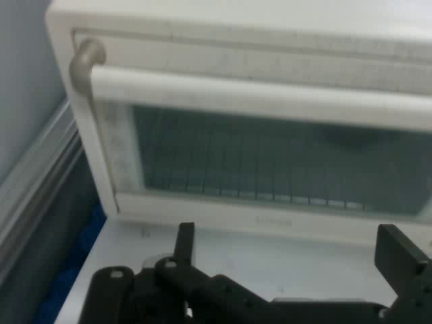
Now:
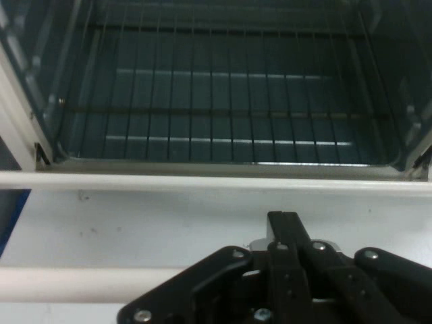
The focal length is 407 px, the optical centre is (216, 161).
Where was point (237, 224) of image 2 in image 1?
[276, 267]
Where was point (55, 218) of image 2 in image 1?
[123, 247]
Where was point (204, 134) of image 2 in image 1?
[251, 187]
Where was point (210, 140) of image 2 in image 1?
[256, 192]
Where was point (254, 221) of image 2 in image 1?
[291, 266]
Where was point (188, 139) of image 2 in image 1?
[237, 190]
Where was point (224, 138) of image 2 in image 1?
[268, 191]
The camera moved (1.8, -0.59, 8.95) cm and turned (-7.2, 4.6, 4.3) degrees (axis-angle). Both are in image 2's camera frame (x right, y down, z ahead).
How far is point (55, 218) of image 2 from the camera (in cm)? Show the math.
Same point in image 1: (123, 247)
Lens distortion: small
With the camera's turn undone = (123, 247) rotated by (7.2, -4.6, -4.3) degrees = (95, 204)
Disparity in x = 95 − 55 = 40 px
Pixels from centre = 95 − 216 = -121 px
Depth = (focal length × move right − pixels from centre × move ahead) ÷ disparity = (407 × 1.8 − (-121) × 8.95) ÷ 40 = (732.6 − (-1082.95)) ÷ 40 = 1815.55 ÷ 40 = 45.4 cm
